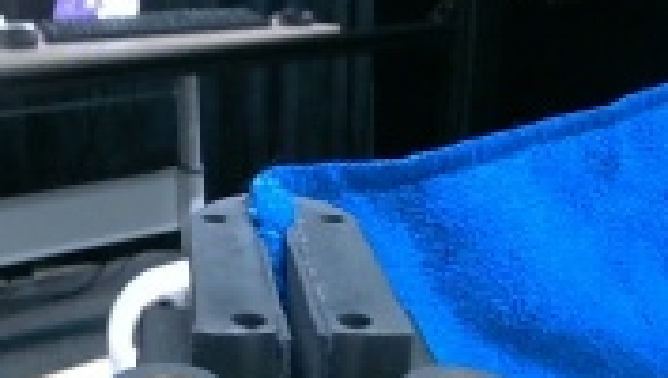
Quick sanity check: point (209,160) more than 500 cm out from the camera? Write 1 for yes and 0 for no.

0

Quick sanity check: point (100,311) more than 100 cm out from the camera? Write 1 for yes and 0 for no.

1

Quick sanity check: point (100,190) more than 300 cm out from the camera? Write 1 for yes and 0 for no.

0

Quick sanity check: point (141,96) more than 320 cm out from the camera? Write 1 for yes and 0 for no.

0

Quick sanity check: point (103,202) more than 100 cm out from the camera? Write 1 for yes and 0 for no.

1

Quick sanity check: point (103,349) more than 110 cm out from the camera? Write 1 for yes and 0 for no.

1

